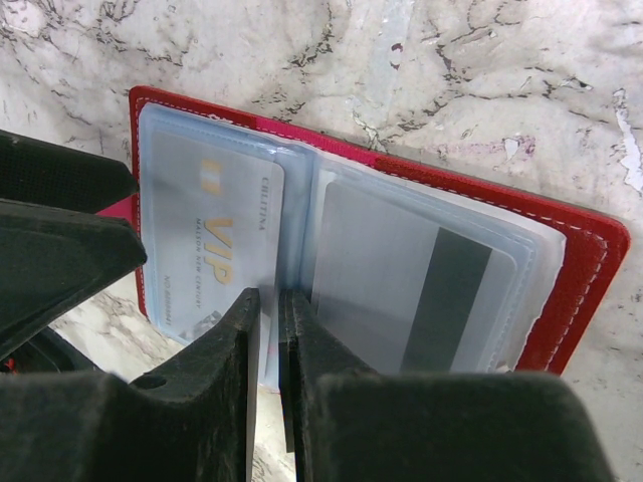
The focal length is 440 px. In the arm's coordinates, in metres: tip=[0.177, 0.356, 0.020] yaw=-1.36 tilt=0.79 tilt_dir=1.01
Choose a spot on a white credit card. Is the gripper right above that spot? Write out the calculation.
White credit card: pixel (213, 193)
Going straight down, the gripper lands at: (286, 288)
Error right in the picture ≈ -0.020 m
Error up in the picture ≈ 0.035 m
Picture right, in the arm's axes = (cos(yaw), sin(yaw)) = (cos(-1.36), sin(-1.36)) = (0.209, -0.978)
Picture up, in the arm's axes = (-sin(yaw), cos(yaw)) = (0.978, 0.209)
Move = error right × picture right + error up × picture up = -0.020 × (0.209, -0.978) + 0.035 × (0.978, 0.209) = (0.030, 0.027) m
Goal = tip + move = (0.177, 0.356) + (0.030, 0.027) = (0.207, 0.383) m
Distance to move = √(0.030² + 0.027²) = 0.040 m
Lined up (within 0.02 m)? 0.040 ≥ 0.02, so no
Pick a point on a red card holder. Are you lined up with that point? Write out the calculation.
Red card holder: pixel (598, 235)
Going straight down, the gripper lands at: (286, 288)
Error right in the picture ≈ 0.086 m
Error up in the picture ≈ 0.038 m
Picture right, in the arm's axes = (cos(yaw), sin(yaw)) = (cos(-1.36), sin(-1.36)) = (0.209, -0.978)
Picture up, in the arm's axes = (-sin(yaw), cos(yaw)) = (0.978, 0.209)
Move = error right × picture right + error up × picture up = 0.086 × (0.209, -0.978) + 0.038 × (0.978, 0.209) = (0.055, -0.076) m
Goal = tip + move = (0.177, 0.356) + (0.055, -0.076) = (0.232, 0.280) m
Distance to move = √(0.055² + (-0.076)²) = 0.094 m
Lined up (within 0.02 m)? 0.094 ≥ 0.02, so no
